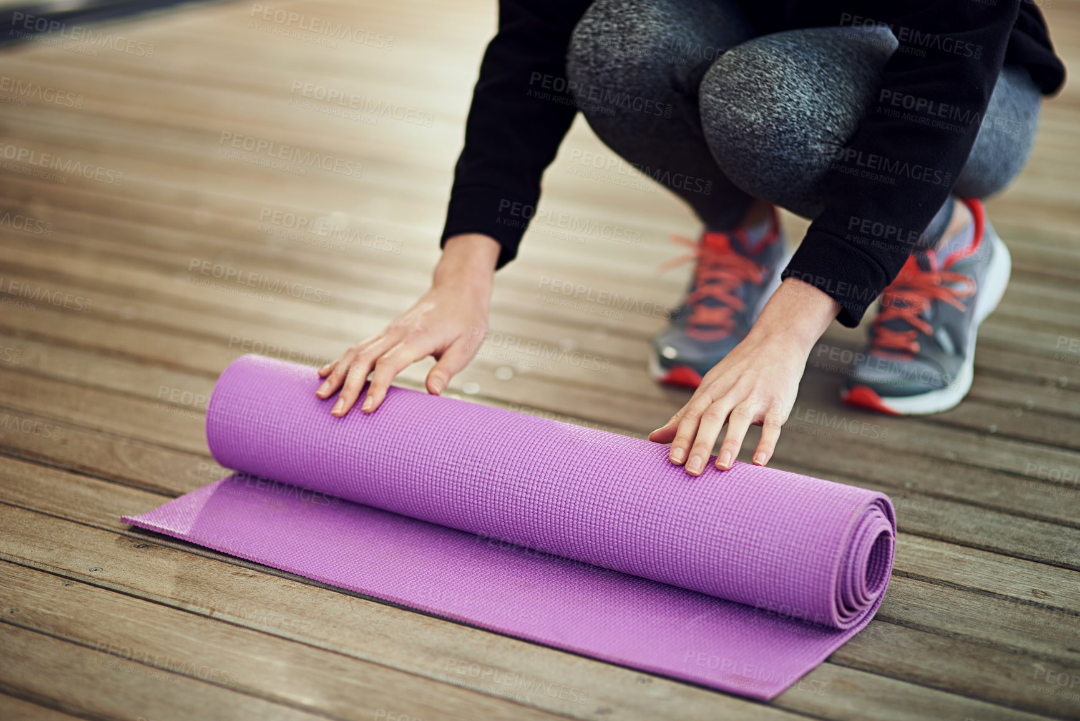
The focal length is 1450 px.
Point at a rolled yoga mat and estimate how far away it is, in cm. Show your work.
Location: (539, 529)
Edge pixels: (123, 518), (879, 599)
Apparent span = √((879 - 123)² + (599 - 518)²) = 760 px
Physical span ≈ 62.2 cm
Depth = focal length × physical span / apparent span = 1450 × 62.2 / 760 = 118.7 cm
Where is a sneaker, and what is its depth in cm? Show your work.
Location: (932, 323)
Edge pixels: (883, 412), (991, 226)
Apparent span = √((991 - 883)² + (412 - 226)²) = 215 px
Physical span ≈ 22.3 cm
Depth = focal length × physical span / apparent span = 1450 × 22.3 / 215 = 150.4 cm
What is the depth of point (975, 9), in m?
1.241
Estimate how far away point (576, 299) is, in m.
1.768
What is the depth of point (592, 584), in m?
1.195
